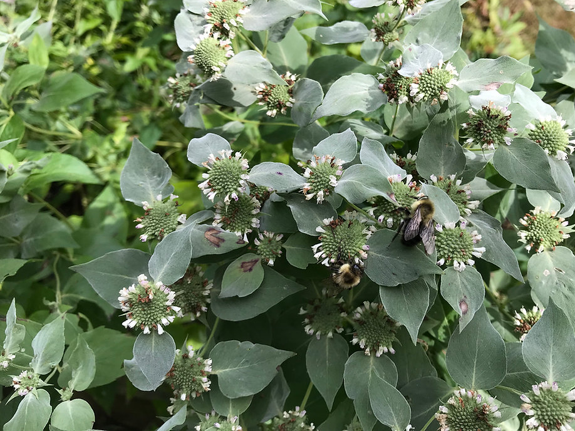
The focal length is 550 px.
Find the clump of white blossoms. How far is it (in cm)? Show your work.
Position in the image: (148, 305)
Edges: (119, 294), (180, 316)
Span in pixels = √((180 - 119)² + (316 - 294)²) = 65 px
Actual span ≈ 1.9 cm
Distance from the camera = focal length × actual span / span in pixels = 550 × 1.9 / 65 = 16.1 cm
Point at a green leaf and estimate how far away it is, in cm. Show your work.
Position in the image: (256, 299)
Edges: (213, 312), (297, 283)
Span in pixels = √((297 - 213)² + (312 - 283)²) = 89 px
Actual span ≈ 2.7 cm
Distance from the camera = focal length × actual span / span in pixels = 550 × 2.7 / 89 = 16.7 cm
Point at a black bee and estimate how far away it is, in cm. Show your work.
Position in the image: (419, 225)
Edges: (422, 193), (426, 253)
Span in pixels = √((426 - 422)² + (253 - 193)²) = 60 px
Actual span ≈ 1.6 cm
Distance from the camera = focal length × actual span / span in pixels = 550 × 1.6 / 60 = 14.7 cm
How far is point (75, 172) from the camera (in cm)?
22.9
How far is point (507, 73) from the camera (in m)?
0.16
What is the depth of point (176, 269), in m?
0.16
